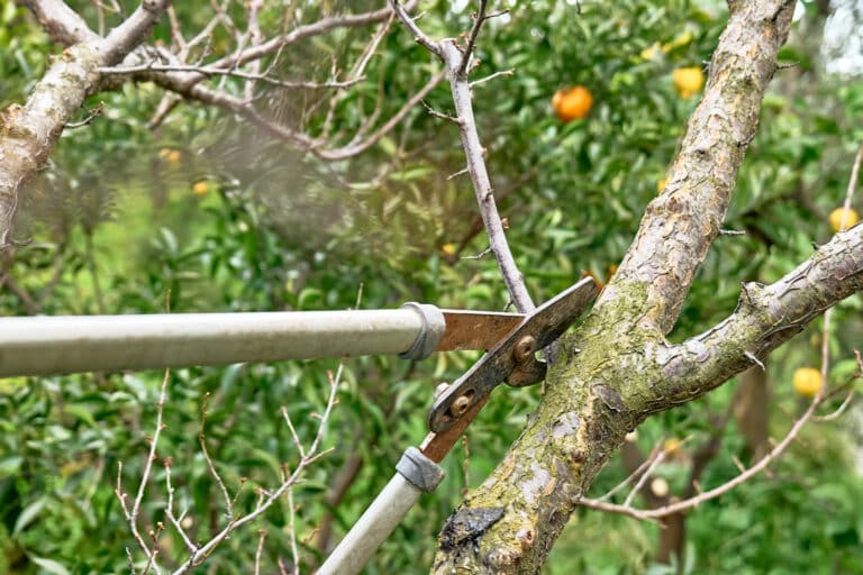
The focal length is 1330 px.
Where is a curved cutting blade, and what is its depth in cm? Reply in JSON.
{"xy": [509, 354], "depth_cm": 107.0}
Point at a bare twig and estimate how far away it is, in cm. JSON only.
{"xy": [475, 162], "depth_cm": 111.3}
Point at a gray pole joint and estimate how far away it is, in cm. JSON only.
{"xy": [426, 331], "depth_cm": 97.8}
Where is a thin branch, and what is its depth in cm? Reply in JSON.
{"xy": [227, 73], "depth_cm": 127.8}
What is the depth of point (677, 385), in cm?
100.7
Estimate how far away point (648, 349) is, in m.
1.028
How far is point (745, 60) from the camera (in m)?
1.184
